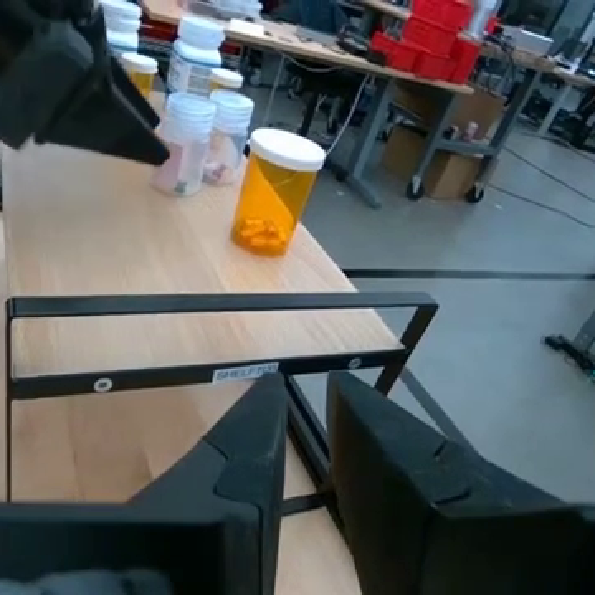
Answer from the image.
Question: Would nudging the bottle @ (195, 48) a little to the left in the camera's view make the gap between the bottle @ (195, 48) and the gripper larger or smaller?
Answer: Larger

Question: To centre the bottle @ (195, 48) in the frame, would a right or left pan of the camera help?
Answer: Left

